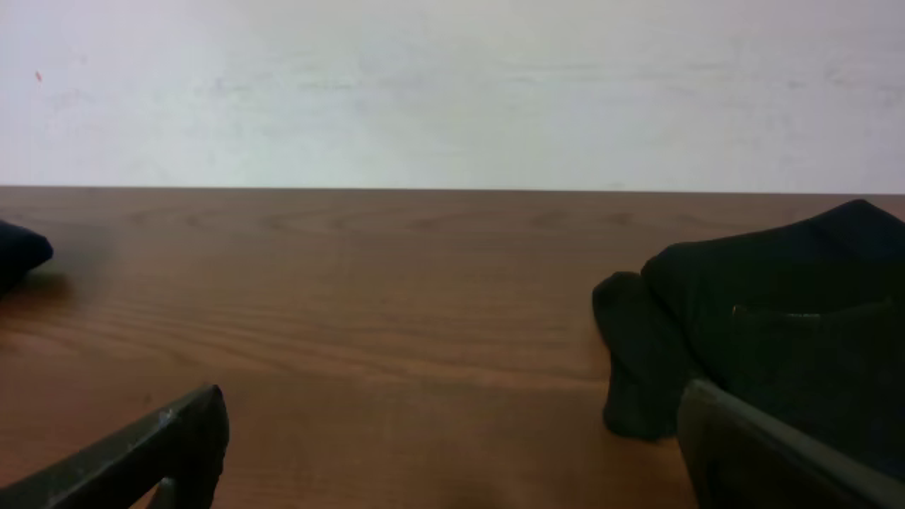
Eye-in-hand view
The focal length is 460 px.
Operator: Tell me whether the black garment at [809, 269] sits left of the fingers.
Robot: Nope.
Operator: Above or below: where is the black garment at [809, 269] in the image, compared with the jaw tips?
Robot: Above.
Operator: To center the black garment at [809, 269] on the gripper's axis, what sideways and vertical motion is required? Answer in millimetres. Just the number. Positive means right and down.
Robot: [255, 74]
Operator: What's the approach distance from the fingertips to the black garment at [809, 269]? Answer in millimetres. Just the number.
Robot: 219
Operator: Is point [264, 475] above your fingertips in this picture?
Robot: Nope.
